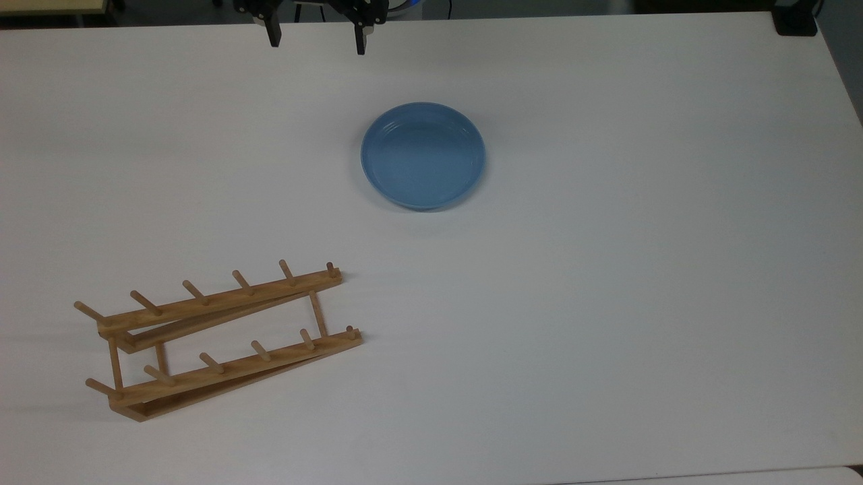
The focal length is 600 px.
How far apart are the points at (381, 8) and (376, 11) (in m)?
0.005
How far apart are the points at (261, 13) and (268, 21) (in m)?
0.012
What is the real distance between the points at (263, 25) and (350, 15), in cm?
9.8
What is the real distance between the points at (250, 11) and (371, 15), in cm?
12.6
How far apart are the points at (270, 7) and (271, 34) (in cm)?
3.6
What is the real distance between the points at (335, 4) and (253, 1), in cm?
9.1
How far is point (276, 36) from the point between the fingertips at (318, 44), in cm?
4.5
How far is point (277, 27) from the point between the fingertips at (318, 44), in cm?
4.6
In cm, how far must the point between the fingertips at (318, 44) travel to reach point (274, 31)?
4.8
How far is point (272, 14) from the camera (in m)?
0.622
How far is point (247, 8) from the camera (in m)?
0.603
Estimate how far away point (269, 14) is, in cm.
61.8
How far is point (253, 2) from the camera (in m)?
0.606
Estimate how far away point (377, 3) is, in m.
0.584
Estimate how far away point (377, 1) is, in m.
0.582
